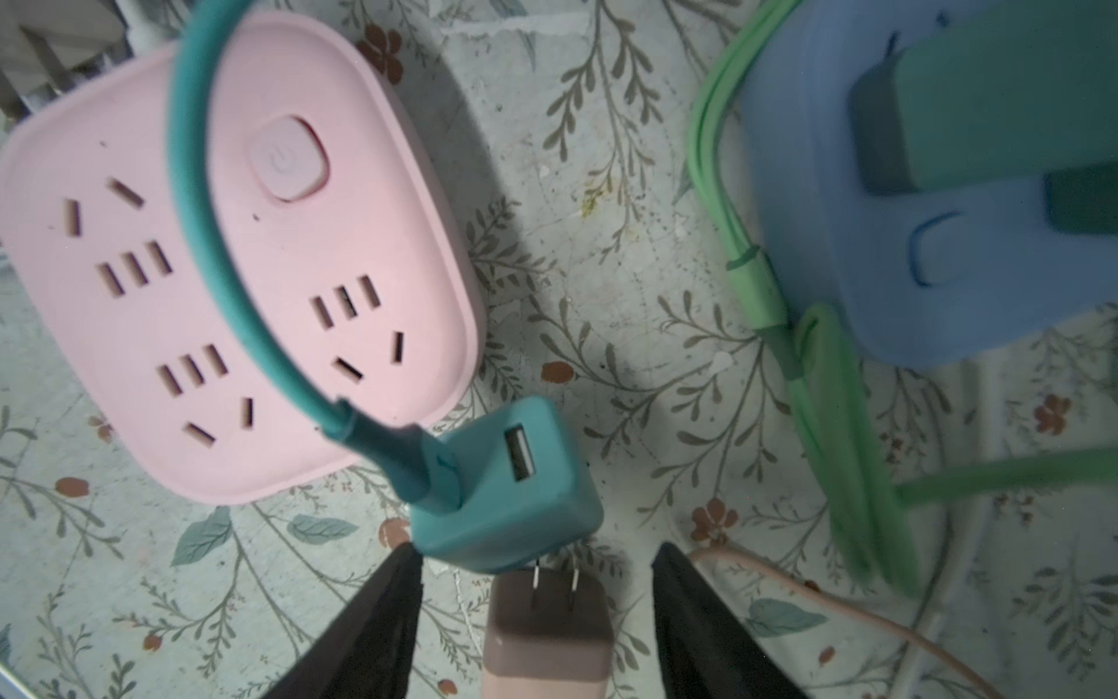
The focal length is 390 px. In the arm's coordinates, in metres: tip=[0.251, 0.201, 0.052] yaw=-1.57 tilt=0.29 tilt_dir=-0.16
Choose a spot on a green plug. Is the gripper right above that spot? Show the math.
Green plug: pixel (998, 91)
Spot straight below the gripper: (534, 550)
Gap right in the image ≈ 0.074 m
Gap up in the image ≈ 0.091 m
Image right, in the arm's axes = (cos(yaw), sin(yaw)) = (cos(-1.57), sin(-1.57)) = (0.001, -1.000)
Image up, in the arm's axes = (-sin(yaw), cos(yaw)) = (1.000, 0.001)
Move = gap right × image right + gap up × image up = 0.074 × (0.001, -1.000) + 0.091 × (1.000, 0.001) = (0.091, -0.074) m
New position = tip + move = (0.251, 0.201) + (0.091, -0.074) = (0.342, 0.127) m
Distance to move = √(0.091² + (-0.074)²) = 0.117 m
Lined up (within 0.02 m)? 0.117 ≥ 0.02, so no
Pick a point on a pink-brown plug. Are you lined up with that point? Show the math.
Pink-brown plug: pixel (545, 630)
Spot straight below the gripper: (534, 550)
Gap right in the image ≈ 0.004 m
Gap up in the image ≈ -0.040 m
Image right, in the arm's axes = (cos(yaw), sin(yaw)) = (cos(-1.57), sin(-1.57)) = (0.001, -1.000)
Image up, in the arm's axes = (-sin(yaw), cos(yaw)) = (1.000, 0.001)
Move = gap right × image right + gap up × image up = 0.004 × (0.001, -1.000) + (-0.040) × (1.000, 0.001) = (-0.040, -0.004) m
New position = tip + move = (0.251, 0.201) + (-0.040, -0.004) = (0.211, 0.197) m
Distance to move = √((-0.040)² + (-0.004)²) = 0.040 m
Lined up (within 0.02 m)? 0.040 ≥ 0.02, so no
